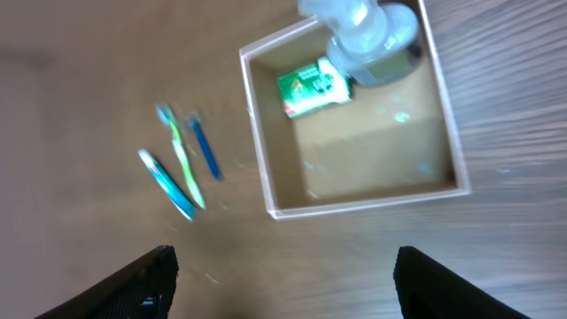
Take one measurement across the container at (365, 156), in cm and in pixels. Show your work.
Actual span ≈ 18.9 cm
Edges: (252, 131), (448, 95)
Apparent span = √((448 - 252)² + (131 - 95)²) = 199 px
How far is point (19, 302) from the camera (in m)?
0.877
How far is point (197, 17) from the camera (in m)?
0.491
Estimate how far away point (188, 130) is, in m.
0.509
